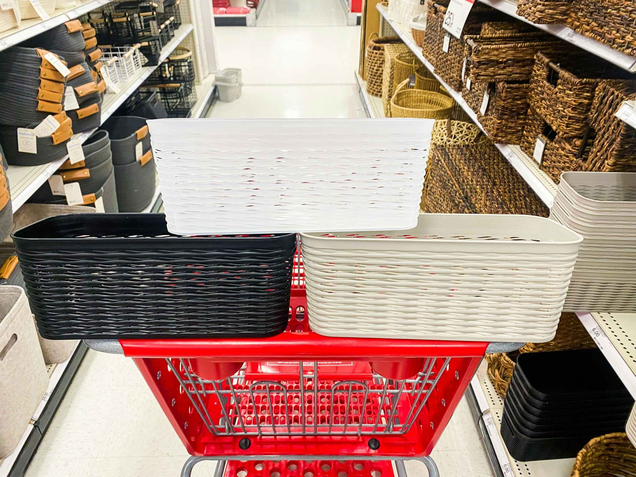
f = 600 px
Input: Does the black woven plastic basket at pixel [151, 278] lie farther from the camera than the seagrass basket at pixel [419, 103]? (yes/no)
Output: no
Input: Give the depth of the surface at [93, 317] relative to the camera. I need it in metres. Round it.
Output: around 0.85 m
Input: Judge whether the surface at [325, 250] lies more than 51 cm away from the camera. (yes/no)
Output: yes
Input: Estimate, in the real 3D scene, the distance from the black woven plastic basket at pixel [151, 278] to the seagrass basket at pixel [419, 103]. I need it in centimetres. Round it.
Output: around 238 cm
